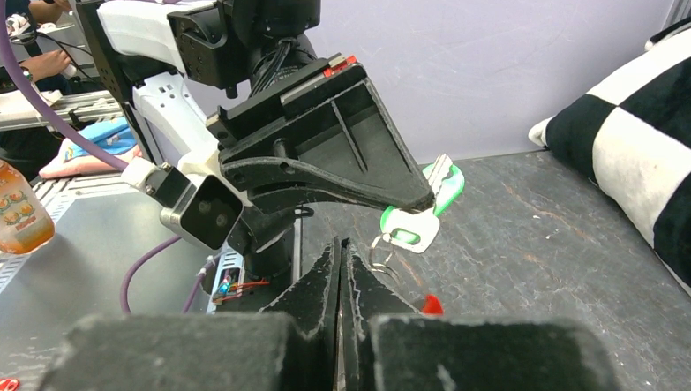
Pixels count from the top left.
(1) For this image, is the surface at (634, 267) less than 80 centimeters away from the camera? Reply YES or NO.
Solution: YES
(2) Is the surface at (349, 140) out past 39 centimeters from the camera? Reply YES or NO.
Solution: NO
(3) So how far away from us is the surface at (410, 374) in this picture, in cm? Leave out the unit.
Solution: 3.0
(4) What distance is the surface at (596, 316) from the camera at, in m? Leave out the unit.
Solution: 0.464
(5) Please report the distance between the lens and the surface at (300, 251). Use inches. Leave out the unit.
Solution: 23.7
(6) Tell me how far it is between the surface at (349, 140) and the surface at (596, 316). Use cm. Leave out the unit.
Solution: 43.9
